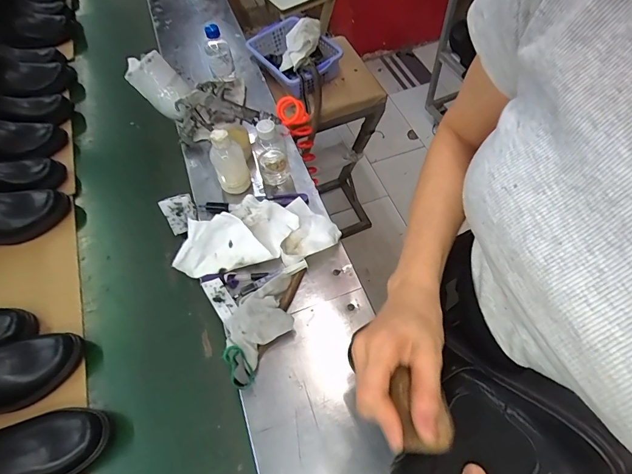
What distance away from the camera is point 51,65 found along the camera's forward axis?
3.154 ft

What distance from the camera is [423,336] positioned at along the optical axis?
0.279 metres

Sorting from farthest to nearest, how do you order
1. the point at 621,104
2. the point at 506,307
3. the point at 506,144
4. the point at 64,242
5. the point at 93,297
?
the point at 64,242 > the point at 93,297 > the point at 506,307 > the point at 506,144 > the point at 621,104

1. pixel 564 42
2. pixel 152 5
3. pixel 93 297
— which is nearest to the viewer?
pixel 564 42

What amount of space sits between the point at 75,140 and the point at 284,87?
54.7 centimetres

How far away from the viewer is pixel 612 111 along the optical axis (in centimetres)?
17.2

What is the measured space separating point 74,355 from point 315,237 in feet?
1.401

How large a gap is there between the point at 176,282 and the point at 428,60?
2137 mm

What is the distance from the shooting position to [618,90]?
0.172 meters

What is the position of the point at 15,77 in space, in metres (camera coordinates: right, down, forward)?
(-0.749, -0.398, 0.911)

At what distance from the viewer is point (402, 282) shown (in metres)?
0.332

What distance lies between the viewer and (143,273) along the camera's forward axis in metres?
0.675

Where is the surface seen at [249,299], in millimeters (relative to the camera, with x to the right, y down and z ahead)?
(-100, 95, 551)

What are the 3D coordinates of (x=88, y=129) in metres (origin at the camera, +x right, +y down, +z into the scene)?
(-0.575, -0.272, 0.923)

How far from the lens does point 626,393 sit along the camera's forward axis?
0.553 ft

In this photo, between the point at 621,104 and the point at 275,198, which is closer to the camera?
the point at 621,104

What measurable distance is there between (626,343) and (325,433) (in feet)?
1.369

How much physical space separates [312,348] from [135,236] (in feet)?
1.383

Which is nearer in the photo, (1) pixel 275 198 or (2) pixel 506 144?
(2) pixel 506 144

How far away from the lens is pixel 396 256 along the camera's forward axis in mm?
1523

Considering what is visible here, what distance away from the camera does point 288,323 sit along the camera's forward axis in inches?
21.29

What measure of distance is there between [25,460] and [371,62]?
226.1 cm

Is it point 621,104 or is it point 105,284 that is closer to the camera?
point 621,104
